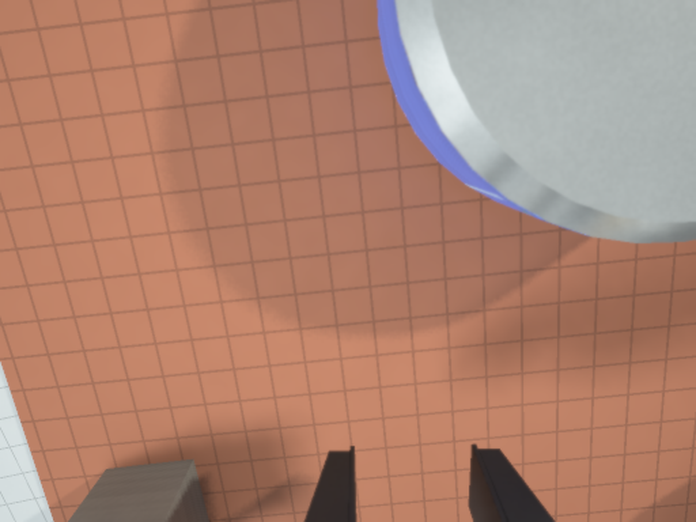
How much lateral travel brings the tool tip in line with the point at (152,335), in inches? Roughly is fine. Left by 2 inches.
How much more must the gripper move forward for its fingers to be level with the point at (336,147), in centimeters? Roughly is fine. 3 centimeters.
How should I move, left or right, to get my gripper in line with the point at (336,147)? Left.
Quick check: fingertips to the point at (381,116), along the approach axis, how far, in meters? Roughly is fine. 0.03 meters.
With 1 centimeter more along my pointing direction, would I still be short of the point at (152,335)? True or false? True.
